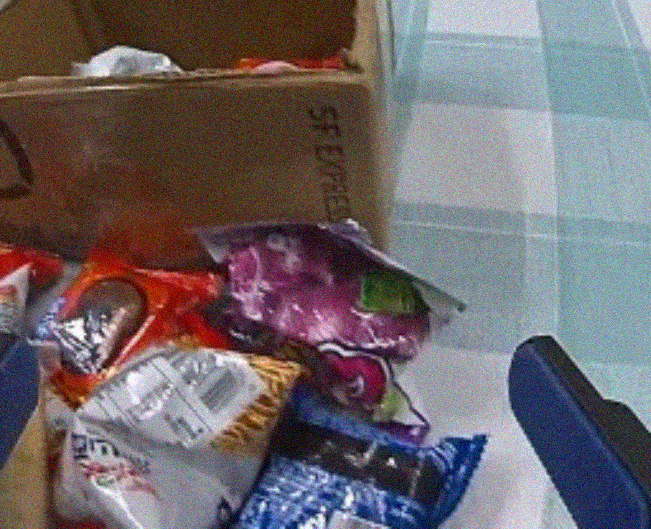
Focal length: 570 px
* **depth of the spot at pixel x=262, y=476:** 192 millimeters
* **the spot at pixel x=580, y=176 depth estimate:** 288 millimeters
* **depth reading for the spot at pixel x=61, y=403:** 219 millimeters
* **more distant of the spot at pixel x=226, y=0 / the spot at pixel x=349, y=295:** the spot at pixel x=226, y=0
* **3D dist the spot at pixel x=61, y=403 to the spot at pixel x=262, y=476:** 93 millimeters
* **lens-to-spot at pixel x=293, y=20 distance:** 330 millimeters
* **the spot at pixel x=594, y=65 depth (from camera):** 342 millimeters
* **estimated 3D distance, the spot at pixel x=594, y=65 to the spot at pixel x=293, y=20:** 206 millimeters
